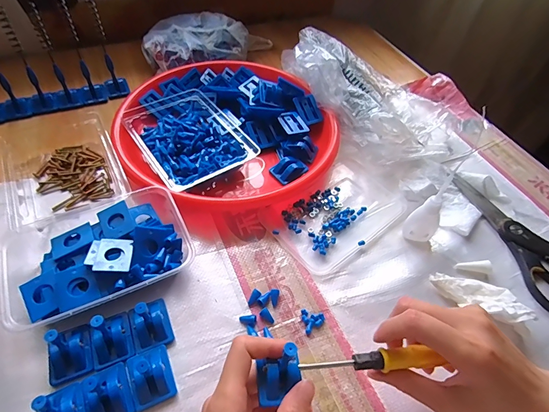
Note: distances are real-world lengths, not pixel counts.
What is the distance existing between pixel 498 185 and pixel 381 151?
164 millimetres

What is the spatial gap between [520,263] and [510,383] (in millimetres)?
215

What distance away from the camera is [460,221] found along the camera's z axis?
0.416 metres

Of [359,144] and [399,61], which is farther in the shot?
[399,61]

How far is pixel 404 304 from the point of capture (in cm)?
26.3

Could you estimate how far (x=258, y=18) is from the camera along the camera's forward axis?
0.749 meters

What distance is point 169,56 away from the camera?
0.560 metres

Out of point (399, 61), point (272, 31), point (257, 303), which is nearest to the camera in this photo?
point (257, 303)

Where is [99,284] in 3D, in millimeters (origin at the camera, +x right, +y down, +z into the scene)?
(-163, 73, 320)

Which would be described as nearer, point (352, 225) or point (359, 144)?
point (352, 225)

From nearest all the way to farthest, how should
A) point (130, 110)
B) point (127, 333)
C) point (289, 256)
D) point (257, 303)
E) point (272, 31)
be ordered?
point (127, 333) → point (257, 303) → point (289, 256) → point (130, 110) → point (272, 31)

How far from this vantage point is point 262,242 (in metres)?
0.394

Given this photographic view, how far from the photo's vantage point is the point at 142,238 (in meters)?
0.348

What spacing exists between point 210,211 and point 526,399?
0.333 m

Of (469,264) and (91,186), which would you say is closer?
(469,264)

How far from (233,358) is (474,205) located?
365 millimetres

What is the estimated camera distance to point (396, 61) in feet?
2.234

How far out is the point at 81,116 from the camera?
20.20 inches

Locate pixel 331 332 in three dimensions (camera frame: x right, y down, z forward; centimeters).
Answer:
(5.5, 12.3, 33.5)

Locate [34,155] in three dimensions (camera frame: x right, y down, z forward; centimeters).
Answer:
(-32.0, -6.7, 45.9)

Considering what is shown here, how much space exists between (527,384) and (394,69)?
58.8cm

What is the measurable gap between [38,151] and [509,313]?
1.907ft

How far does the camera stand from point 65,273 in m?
0.324
